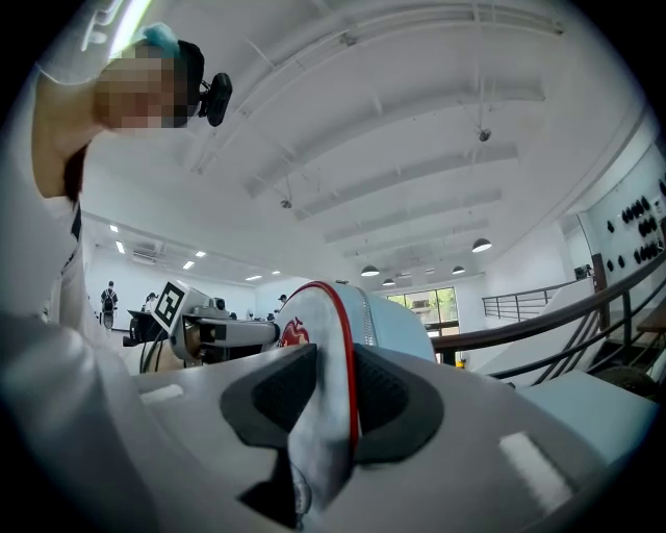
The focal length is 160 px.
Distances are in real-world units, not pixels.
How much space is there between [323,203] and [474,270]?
7.383m

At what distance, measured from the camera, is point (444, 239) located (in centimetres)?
538.0

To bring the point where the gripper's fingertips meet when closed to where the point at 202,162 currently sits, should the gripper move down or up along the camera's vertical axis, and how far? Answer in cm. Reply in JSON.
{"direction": "up", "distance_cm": 177.0}

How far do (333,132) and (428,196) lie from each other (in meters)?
2.977

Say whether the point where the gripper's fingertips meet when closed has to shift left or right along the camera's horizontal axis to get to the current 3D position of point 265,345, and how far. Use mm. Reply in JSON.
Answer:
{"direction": "left", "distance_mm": 81}

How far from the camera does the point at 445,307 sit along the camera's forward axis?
694.2cm

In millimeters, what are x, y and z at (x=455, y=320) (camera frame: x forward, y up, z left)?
(6596, -2763, -6266)

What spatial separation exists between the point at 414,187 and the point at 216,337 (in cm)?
438.2

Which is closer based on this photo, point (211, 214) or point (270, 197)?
point (211, 214)

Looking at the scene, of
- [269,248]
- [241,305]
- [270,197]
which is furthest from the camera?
[241,305]

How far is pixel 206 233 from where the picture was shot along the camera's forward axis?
256.8cm

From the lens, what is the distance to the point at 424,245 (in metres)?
5.823

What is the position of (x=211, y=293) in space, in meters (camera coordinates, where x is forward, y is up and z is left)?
(6.557, -1.327, 5.925)

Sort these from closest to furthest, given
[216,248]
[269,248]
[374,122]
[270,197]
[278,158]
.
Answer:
[374,122] → [278,158] → [216,248] → [270,197] → [269,248]

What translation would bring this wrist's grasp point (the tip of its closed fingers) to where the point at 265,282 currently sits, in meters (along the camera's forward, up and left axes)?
(8.070, -0.854, 3.630)

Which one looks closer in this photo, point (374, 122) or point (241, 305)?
point (374, 122)

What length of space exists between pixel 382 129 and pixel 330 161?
1.159 m

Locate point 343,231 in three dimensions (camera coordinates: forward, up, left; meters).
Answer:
(5.322, 1.186, -0.393)

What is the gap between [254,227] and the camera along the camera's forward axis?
3.483 metres

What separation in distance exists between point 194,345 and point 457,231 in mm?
6618

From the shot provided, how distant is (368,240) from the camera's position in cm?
580.5

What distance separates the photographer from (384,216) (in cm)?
455.1

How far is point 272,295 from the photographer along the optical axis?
26.054 feet

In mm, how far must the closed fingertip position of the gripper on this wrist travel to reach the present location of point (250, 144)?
3121

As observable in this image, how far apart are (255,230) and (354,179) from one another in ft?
8.517

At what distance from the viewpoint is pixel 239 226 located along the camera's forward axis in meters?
3.170

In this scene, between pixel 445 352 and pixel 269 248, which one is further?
pixel 269 248
